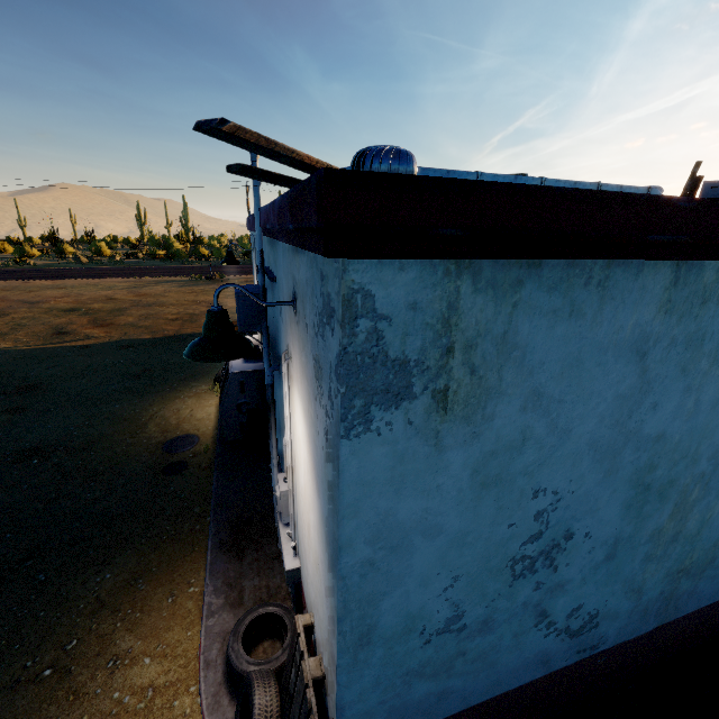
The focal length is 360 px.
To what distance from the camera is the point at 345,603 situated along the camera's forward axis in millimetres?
1845

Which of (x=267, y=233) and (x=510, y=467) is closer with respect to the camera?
(x=510, y=467)

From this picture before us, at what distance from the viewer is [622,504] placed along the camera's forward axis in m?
2.35

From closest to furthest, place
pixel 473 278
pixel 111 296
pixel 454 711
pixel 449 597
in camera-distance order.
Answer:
pixel 473 278, pixel 449 597, pixel 454 711, pixel 111 296

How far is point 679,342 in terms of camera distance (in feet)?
6.48

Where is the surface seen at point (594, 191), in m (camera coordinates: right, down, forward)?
(0.90, -0.65, 1.38)

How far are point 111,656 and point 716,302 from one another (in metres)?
5.87

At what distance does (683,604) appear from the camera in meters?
3.23

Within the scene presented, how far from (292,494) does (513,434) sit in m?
2.23

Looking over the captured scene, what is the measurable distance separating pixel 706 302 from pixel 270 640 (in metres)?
4.68

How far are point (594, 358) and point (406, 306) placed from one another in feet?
3.64

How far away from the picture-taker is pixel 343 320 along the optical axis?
1.33 meters

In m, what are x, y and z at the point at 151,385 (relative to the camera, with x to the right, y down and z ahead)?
(-5.98, 0.76, 10.31)

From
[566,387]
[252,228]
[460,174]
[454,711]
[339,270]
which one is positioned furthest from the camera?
[252,228]

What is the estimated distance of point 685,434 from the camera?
230cm

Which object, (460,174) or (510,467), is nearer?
(510,467)

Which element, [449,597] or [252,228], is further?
[252,228]

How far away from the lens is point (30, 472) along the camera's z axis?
21.7 ft

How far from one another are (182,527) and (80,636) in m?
1.56

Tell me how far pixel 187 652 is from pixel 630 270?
503 cm

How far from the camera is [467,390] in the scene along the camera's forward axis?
162 cm

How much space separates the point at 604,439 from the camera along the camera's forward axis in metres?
2.06

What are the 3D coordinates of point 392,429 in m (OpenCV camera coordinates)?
(0.14, 0.31, 1.57)
